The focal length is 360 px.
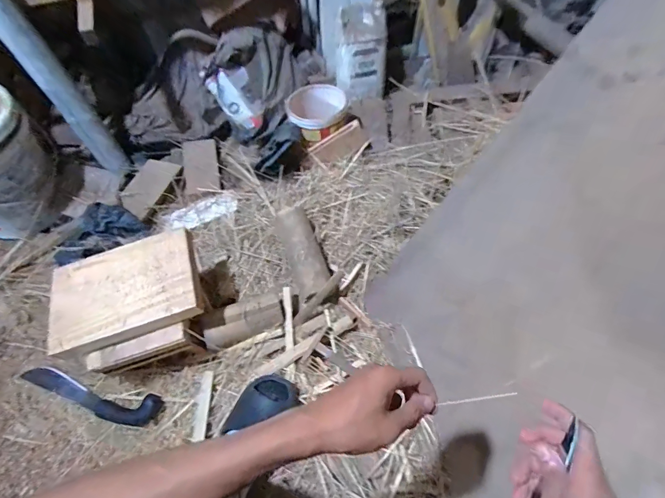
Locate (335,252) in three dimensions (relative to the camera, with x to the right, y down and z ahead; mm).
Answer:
(8, 9, 890)

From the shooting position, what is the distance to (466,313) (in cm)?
62.2

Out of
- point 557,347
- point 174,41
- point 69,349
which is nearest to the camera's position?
point 557,347

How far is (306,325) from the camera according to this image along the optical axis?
0.823 m

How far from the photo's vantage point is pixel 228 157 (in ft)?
3.763

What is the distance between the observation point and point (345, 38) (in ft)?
3.576

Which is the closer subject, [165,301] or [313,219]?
[165,301]

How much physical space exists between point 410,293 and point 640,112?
45.5 centimetres

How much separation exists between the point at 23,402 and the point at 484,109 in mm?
1365

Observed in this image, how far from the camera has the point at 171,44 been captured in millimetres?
1061

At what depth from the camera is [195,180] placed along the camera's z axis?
1048mm

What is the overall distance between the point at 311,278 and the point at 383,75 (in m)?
0.790

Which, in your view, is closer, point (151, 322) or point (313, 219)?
point (151, 322)

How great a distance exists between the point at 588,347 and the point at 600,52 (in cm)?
36.9

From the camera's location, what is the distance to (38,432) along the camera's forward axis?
737 millimetres

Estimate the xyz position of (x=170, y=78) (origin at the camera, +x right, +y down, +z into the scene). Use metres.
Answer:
(-0.500, -0.526, 1.096)

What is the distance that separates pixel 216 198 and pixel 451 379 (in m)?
0.771

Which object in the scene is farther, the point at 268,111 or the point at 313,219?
the point at 268,111

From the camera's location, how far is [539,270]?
0.520 m

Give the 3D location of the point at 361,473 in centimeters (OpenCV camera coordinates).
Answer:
(5.4, 42.3, 66.9)

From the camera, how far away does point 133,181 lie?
3.413 feet

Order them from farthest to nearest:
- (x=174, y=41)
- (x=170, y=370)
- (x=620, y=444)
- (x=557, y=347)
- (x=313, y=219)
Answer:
(x=174, y=41) > (x=313, y=219) > (x=170, y=370) > (x=557, y=347) > (x=620, y=444)

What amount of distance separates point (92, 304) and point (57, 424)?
11.31 inches
